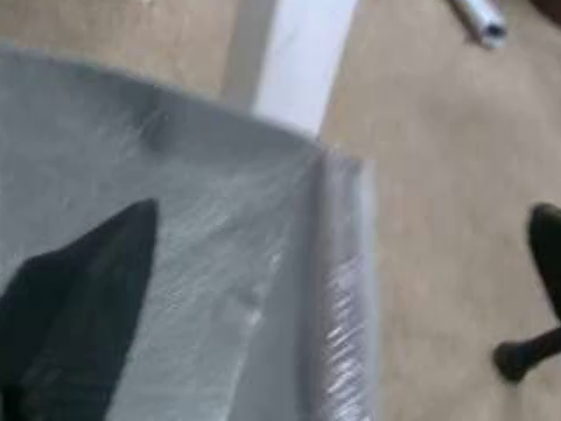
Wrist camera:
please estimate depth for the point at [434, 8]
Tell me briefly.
The point at [434, 8] has a depth from the camera of 104.1 cm.
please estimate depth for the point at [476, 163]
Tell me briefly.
The point at [476, 163] has a depth from the camera of 72.4 cm.
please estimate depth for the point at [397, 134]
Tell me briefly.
The point at [397, 134] has a depth from the camera of 71.8 cm.
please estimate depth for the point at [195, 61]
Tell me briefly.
The point at [195, 61] has a depth from the camera of 68.7 cm.
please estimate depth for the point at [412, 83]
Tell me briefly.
The point at [412, 83] has a depth from the camera of 82.2 cm.
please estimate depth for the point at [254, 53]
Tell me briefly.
The point at [254, 53] has a depth from the camera of 18.7 cm.
